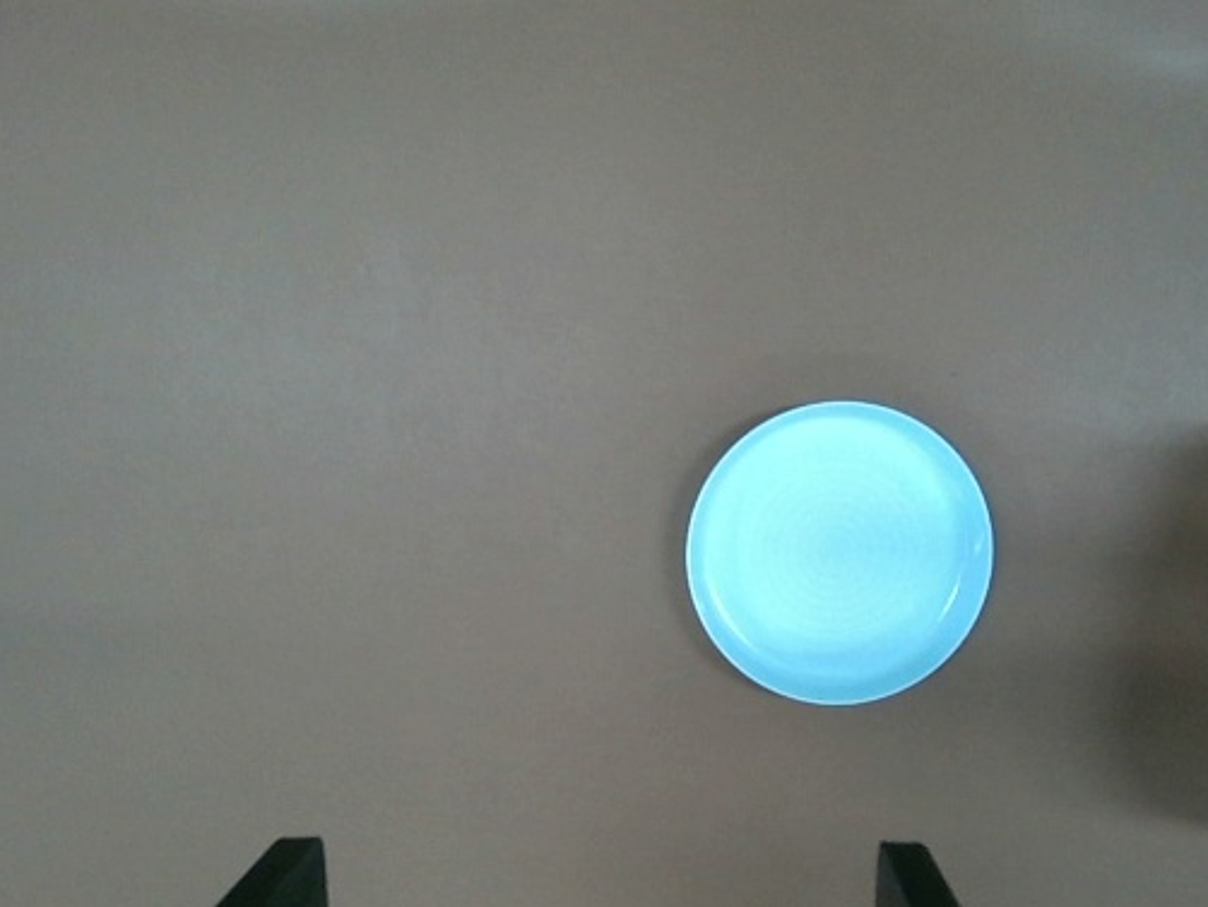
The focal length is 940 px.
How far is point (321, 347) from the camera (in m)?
0.578
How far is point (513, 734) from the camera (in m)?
0.601
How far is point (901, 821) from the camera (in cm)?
60.2
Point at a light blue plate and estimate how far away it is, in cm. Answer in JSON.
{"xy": [841, 537], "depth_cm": 58.0}
